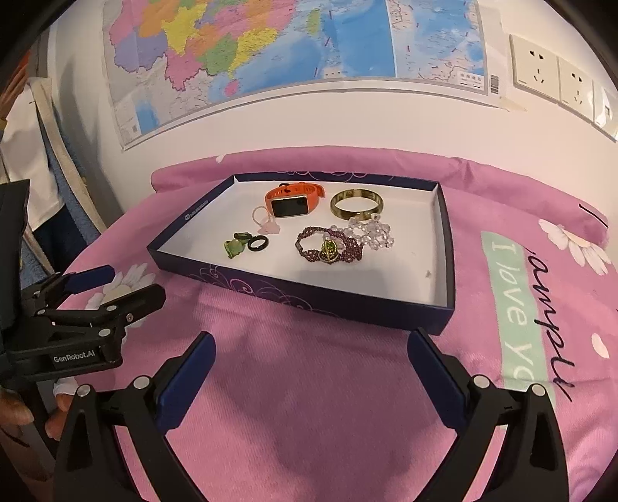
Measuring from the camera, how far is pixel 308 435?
11.0 centimetres

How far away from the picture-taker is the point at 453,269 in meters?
0.14

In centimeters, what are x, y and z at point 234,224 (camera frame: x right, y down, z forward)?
(-9.4, -5.3, 28.1)

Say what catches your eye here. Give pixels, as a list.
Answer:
- purple beaded bracelet (328, 247)

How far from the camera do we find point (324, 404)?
124 mm

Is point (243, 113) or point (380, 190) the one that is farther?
point (243, 113)

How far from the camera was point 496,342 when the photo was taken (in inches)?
4.93

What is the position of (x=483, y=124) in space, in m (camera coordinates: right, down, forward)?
(0.245, -0.202, 0.222)

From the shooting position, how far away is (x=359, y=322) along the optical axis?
0.531ft

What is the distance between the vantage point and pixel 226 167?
1.365 ft

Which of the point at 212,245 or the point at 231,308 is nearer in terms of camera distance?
the point at 231,308

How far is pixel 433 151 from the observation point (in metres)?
0.29

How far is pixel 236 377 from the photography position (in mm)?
142

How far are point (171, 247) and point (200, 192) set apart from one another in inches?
6.30

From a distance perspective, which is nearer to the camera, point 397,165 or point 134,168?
point 397,165

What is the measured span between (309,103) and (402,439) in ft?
1.35

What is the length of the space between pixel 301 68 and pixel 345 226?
0.27 m
